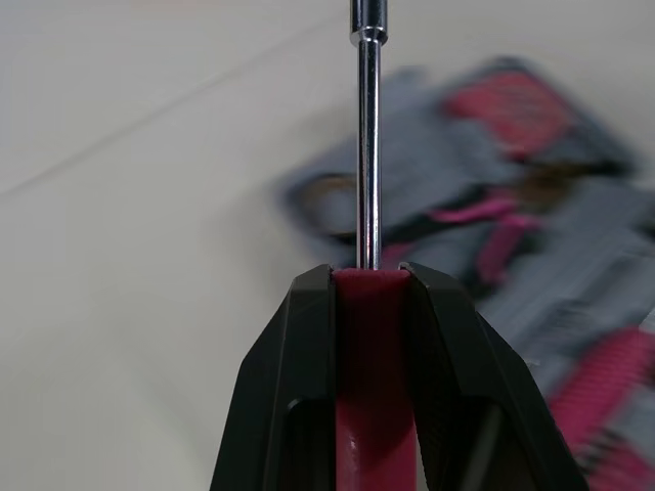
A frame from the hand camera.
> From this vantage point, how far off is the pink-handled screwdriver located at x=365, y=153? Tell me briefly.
Close to 3.8 inches.
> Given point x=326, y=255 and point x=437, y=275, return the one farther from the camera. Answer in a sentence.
I think point x=326, y=255.
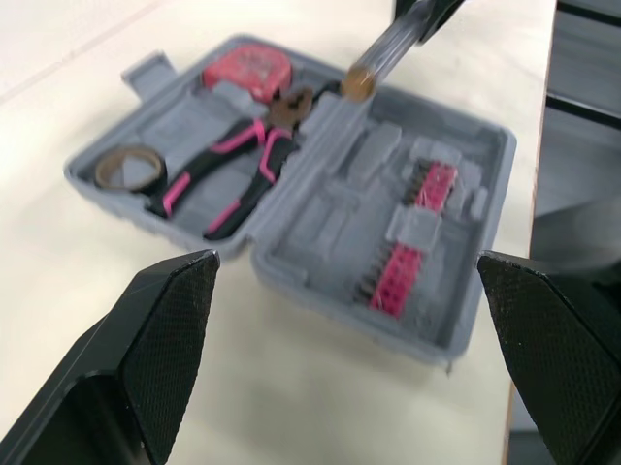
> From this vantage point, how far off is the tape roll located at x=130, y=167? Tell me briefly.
Close to 9.6 inches.
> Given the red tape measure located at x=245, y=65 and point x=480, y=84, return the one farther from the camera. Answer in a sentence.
I think point x=480, y=84.
